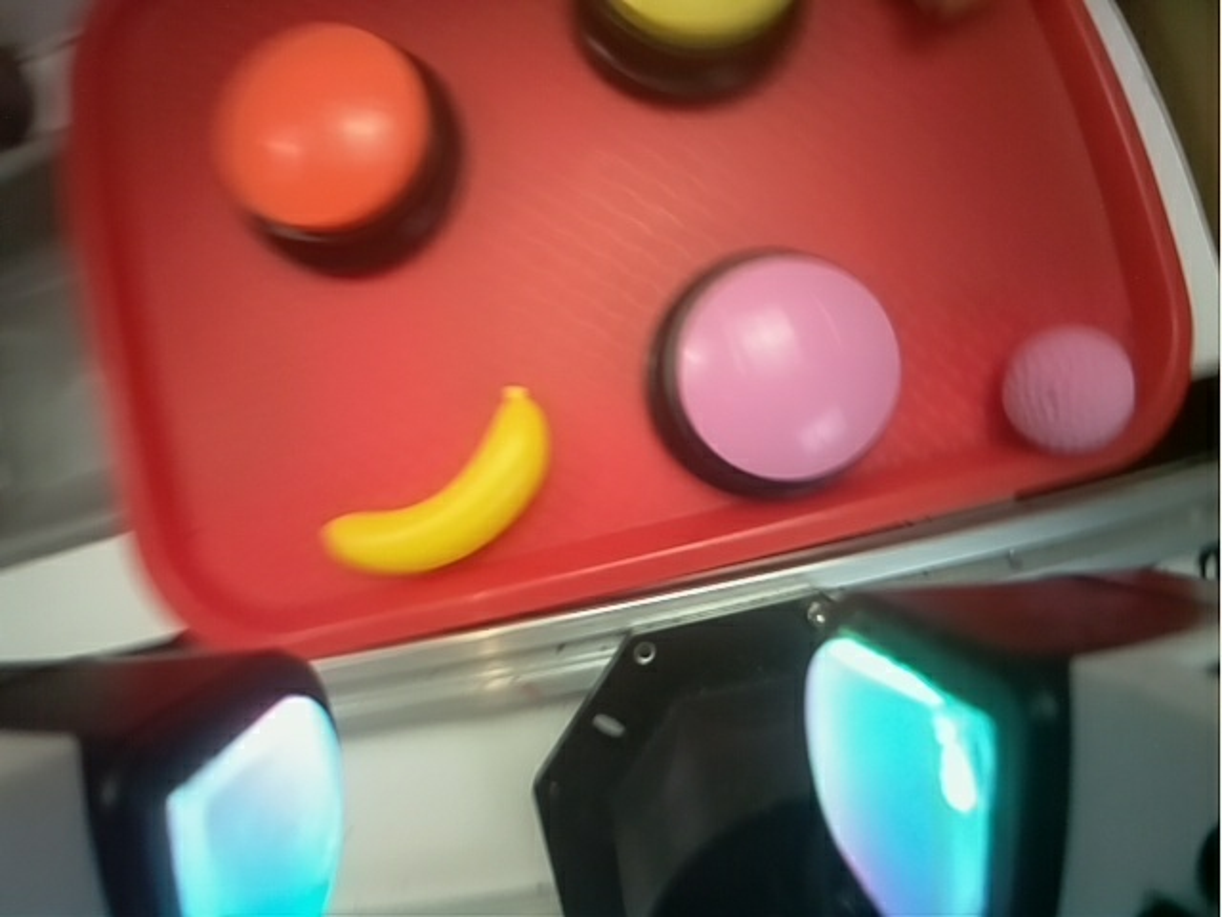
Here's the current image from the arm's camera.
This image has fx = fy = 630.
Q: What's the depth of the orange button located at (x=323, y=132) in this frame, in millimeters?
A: Roughly 199 mm.
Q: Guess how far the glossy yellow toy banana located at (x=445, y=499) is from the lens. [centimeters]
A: It's 21.6 cm away.
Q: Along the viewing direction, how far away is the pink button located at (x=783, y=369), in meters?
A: It's roughly 0.198 m from the lens.
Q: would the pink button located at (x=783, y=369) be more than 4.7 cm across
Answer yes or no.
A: Yes
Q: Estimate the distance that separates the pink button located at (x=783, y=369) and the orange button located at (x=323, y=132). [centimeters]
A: ~16.7 cm
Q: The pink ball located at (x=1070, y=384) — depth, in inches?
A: Somewhere near 7.9 in.
